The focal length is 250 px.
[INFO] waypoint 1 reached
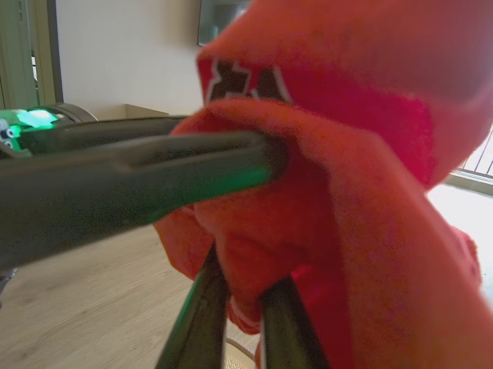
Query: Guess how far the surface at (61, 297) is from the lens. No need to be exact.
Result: Looks like 74 centimeters.
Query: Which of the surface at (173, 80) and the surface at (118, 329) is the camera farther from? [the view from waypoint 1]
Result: The surface at (173, 80) is more distant.
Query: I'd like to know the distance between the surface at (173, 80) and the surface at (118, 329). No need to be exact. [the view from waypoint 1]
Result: 145 centimeters or so.
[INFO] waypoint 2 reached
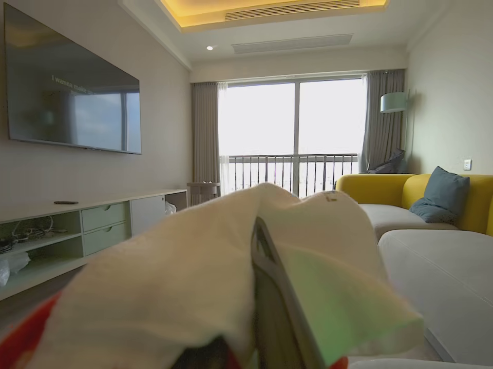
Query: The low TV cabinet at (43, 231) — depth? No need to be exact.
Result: Maybe 134 centimeters.
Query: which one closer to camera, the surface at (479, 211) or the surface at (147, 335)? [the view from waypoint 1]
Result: The surface at (147, 335) is nearer the lens.
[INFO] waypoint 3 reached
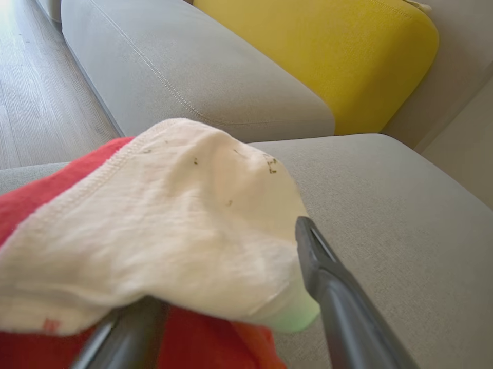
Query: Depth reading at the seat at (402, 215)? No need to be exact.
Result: 43 centimeters, roughly.
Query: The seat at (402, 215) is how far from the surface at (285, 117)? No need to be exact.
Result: roughly 34 centimeters
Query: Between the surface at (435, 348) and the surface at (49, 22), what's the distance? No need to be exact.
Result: About 177 centimeters apart.
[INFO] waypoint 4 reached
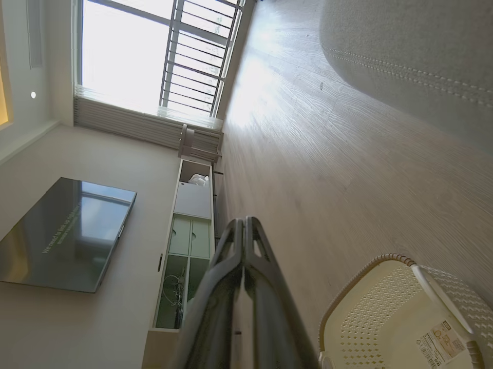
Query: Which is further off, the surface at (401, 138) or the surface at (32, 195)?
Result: the surface at (32, 195)
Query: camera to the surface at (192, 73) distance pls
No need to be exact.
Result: Maybe 347 centimeters.
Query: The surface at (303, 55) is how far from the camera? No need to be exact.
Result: I'd estimate 131 centimeters.
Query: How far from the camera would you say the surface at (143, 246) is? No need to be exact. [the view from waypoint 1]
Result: Close to 103 centimeters.
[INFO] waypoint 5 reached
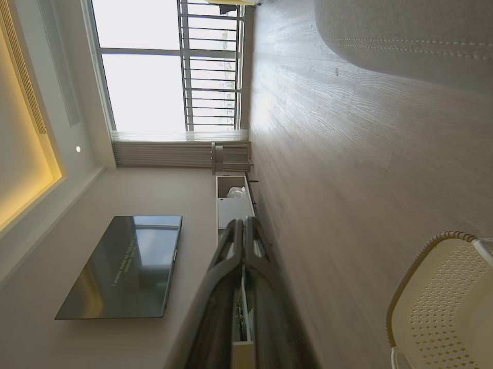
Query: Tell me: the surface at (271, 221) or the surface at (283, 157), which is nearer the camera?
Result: The closer one is the surface at (283, 157).
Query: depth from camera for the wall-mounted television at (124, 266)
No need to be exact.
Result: The camera is 208 centimeters from the wall-mounted television at (124, 266).
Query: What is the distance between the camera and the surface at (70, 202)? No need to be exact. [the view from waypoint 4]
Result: It's 217 centimeters away.
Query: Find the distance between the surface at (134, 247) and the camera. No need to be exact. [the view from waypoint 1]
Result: Roughly 101 centimeters from the viewpoint.
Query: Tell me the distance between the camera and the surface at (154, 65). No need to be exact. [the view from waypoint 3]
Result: Around 59 centimeters.
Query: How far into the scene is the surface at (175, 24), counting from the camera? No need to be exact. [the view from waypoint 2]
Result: Estimated at 274 centimeters.
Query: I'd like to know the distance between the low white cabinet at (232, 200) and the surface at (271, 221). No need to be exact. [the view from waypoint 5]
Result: I get 41 centimeters.
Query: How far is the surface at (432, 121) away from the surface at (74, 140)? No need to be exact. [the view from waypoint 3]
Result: Around 119 centimeters, point to point.
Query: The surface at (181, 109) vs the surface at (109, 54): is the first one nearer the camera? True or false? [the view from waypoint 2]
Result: False
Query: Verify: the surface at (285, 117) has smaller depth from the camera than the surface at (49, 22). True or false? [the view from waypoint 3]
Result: True
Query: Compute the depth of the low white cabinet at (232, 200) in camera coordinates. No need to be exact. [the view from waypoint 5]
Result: I'd estimate 239 centimeters.
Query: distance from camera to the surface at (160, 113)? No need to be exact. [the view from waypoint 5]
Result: Estimated at 366 centimeters.
